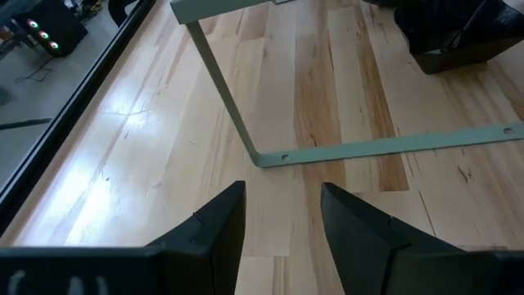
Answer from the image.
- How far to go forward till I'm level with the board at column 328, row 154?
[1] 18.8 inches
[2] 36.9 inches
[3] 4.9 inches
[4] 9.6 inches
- 3
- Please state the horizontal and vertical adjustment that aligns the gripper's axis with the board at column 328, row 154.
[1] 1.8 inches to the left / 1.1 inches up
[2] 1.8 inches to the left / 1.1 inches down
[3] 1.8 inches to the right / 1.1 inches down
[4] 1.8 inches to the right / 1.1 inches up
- 3
